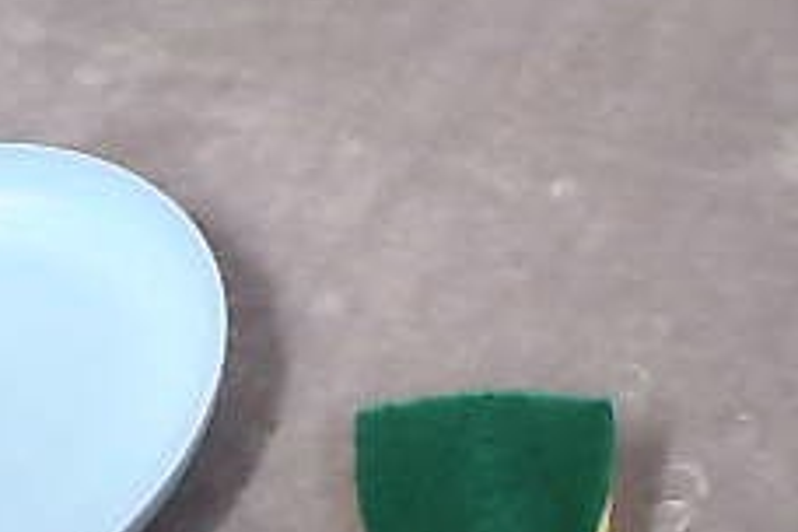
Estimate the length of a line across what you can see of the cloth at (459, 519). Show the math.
Real span ≈ 6.2 cm
Endpoints: (362, 519), (610, 519)
Span in the image = 610 - 362 = 248 px
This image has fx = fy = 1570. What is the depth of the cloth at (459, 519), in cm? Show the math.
Distance from the camera = focal length × real span / span in the image = 1570 × 6.2 / 248 = 39.2 cm
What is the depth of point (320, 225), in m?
0.51
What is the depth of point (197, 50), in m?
0.58
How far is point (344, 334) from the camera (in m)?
0.47
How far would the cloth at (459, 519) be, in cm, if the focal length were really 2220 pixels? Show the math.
Distance from the camera = focal length × real span / span in the image = 2220 × 6.2 / 248 = 55.5 cm
